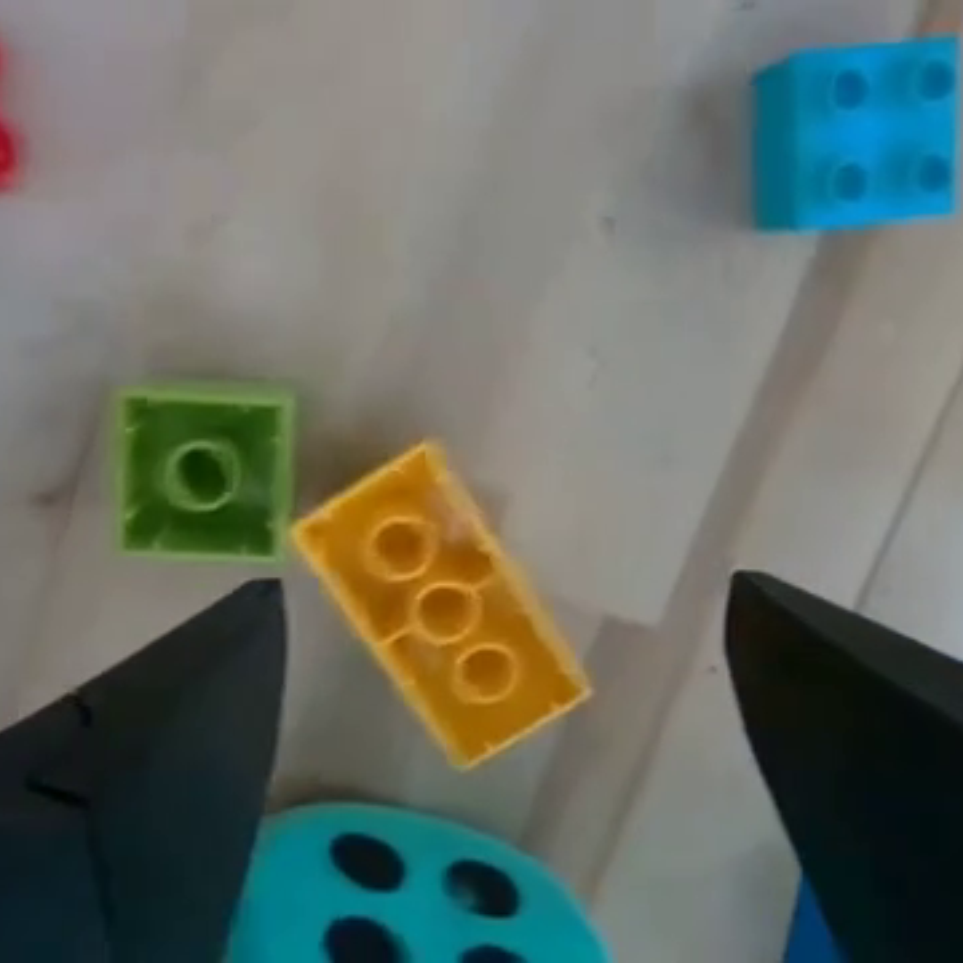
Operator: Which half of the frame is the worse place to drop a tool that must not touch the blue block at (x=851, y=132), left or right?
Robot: right
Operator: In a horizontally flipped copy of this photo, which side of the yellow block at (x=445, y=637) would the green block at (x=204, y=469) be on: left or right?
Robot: right
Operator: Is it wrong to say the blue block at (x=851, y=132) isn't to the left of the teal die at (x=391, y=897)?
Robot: no
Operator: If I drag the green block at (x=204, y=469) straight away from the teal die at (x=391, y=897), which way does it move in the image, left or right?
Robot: left
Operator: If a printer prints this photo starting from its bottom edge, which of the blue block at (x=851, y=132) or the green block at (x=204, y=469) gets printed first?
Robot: the green block
